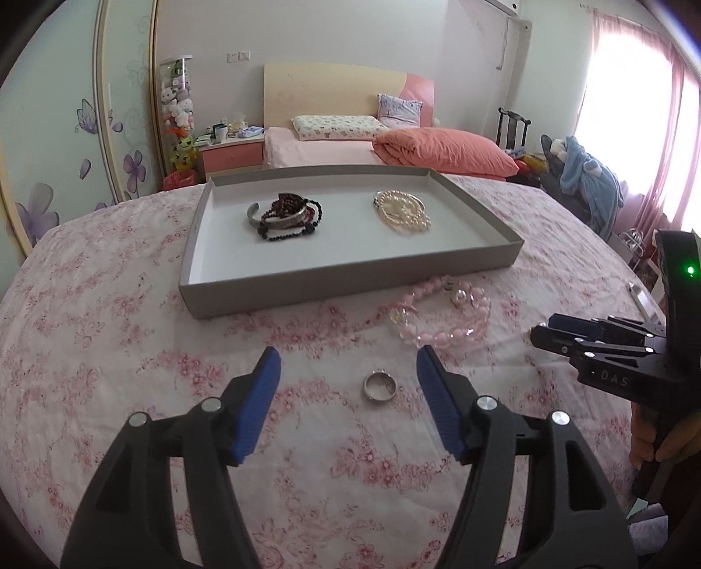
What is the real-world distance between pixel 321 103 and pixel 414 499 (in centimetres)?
227.1

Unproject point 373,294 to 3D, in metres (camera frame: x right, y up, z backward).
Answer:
(0.019, -0.007, -0.217)

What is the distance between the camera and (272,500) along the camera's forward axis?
10.2 cm

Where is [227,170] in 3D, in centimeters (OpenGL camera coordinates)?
(-86.4, 81.4, -164.5)

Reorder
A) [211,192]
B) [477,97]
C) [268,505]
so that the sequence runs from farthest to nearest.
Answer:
[477,97]
[211,192]
[268,505]

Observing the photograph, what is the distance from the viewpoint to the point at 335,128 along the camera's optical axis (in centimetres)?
157.1

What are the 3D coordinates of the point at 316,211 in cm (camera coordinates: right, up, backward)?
(-3.9, 8.6, -30.2)

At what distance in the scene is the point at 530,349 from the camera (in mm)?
187

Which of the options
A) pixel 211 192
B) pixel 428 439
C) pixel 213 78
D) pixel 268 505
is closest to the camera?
pixel 268 505

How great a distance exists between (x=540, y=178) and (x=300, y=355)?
2320 millimetres

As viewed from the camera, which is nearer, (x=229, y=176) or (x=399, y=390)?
(x=399, y=390)

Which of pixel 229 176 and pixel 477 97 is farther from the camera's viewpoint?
pixel 477 97

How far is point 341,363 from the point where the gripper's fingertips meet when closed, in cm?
4.2

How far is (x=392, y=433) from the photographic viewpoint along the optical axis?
0.14 metres

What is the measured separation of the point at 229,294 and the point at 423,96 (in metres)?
2.54

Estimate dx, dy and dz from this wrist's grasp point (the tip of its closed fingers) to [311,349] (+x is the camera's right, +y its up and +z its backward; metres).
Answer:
(-0.025, -0.007, -0.045)

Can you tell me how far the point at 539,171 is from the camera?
67.09 inches

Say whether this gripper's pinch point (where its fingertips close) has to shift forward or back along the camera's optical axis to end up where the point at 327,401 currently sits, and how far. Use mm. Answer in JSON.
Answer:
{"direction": "forward", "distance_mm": 19}

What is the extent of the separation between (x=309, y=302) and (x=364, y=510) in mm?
150

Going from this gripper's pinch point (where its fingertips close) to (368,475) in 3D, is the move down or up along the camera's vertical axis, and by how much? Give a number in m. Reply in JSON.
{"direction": "down", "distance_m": 0.067}

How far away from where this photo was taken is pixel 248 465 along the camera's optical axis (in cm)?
11.4

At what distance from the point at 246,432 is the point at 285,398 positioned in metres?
0.08

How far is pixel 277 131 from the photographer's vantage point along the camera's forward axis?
1691mm

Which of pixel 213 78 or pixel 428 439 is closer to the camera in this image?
pixel 428 439

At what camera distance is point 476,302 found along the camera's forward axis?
0.714ft

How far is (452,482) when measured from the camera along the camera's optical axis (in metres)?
0.12

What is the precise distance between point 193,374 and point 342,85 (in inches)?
88.95
